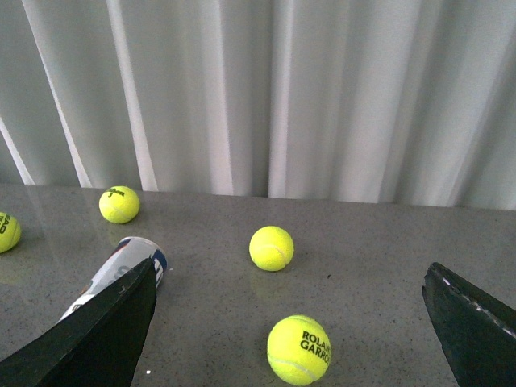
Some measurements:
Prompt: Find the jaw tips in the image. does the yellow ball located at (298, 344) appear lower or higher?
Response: lower

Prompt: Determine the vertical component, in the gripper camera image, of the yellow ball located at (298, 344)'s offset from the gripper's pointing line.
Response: 22.0 cm down

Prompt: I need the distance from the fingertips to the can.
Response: 37.0 cm

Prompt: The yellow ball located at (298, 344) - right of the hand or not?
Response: yes

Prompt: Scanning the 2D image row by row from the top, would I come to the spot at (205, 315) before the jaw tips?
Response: no

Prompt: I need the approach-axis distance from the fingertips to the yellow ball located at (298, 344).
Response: 12.9 cm

